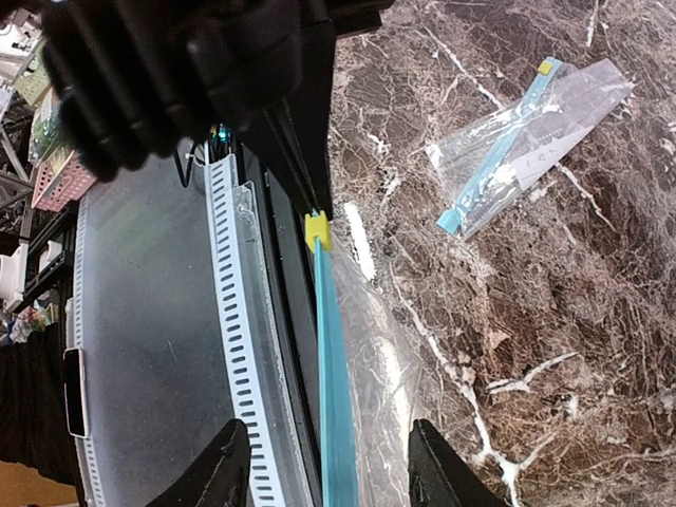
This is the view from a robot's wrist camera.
How far off is pixel (34, 370) from whoever took this picture?
654 mm
What's the camera depth reading for pixel (604, 77)?
225 mm
pixel (172, 476) further than 580 mm from cam
Write 1 for yes and 0 for no.
0
Can you see whether pixel (301, 290) or pixel (405, 368) is farther from the camera?
Pixel (301, 290)
Where along the depth axis is pixel (533, 20), counting from the camera?
276 mm
Say the depth of pixel (546, 21).
268 mm
